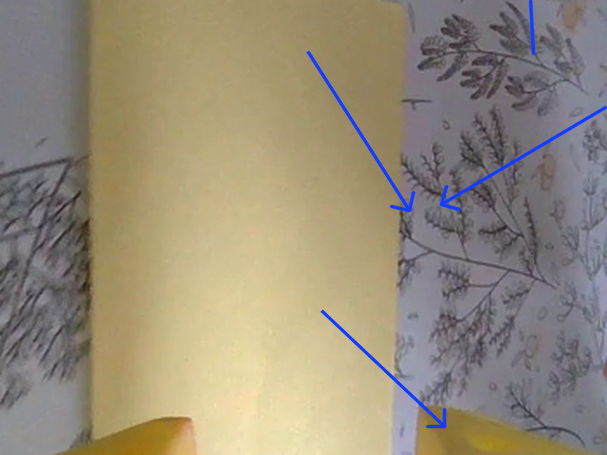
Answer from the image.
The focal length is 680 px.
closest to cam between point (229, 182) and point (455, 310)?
point (229, 182)
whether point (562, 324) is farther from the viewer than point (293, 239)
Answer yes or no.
yes
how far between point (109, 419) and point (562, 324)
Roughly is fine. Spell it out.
twenty centimetres
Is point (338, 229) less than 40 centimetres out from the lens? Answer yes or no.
yes
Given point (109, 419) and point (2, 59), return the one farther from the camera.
point (109, 419)
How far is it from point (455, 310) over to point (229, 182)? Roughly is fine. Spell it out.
ten centimetres
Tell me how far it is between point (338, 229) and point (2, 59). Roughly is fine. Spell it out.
ten centimetres
